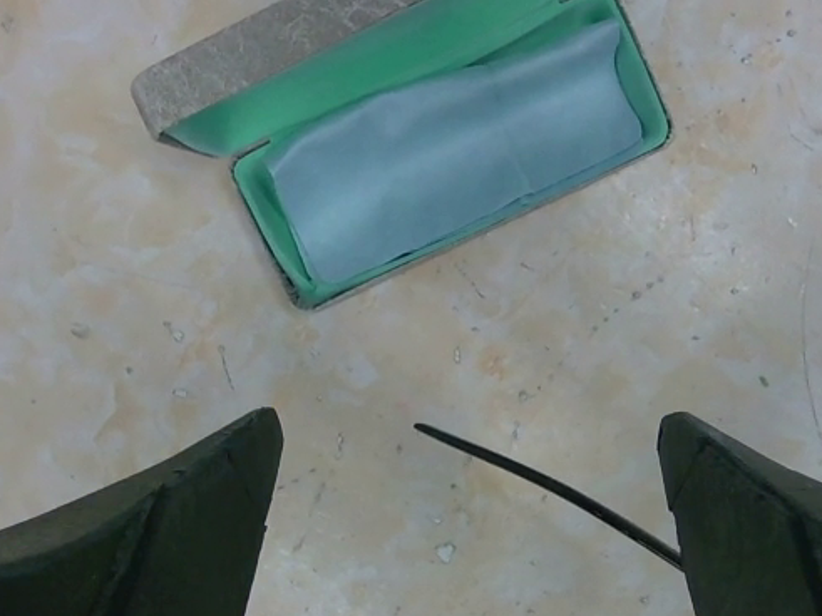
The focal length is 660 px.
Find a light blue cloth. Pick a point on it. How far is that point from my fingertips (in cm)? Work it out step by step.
Where the fingertips would meet: at (471, 430), depth ~ 14.9 cm
Light blue cloth: at (431, 156), depth ~ 25.3 cm
Forward = object depth - fingertip depth = 25.3 - 14.9 = 10.4 cm
Right of the fingertips ~ -1.5 cm
Down from the fingertips ~ -9.2 cm
Straight-line distance = sqrt(forward**2 + right**2 + down**2) = sqrt(10.4**2 + (-1.5)**2 + (-9.2)**2) = 14.0 cm
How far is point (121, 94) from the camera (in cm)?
25.5
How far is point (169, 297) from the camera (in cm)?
26.5
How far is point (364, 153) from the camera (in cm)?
24.5
